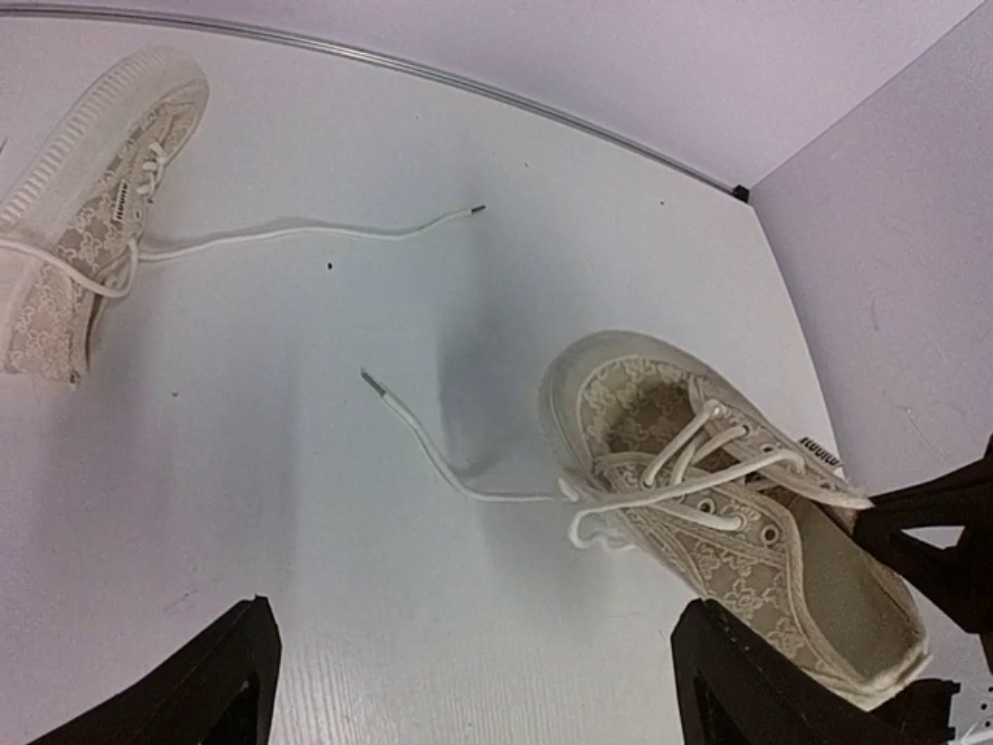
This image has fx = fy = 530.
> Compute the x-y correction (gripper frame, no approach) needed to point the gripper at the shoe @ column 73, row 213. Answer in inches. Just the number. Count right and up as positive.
-8.7, 2.6
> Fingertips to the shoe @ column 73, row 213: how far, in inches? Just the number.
11.2
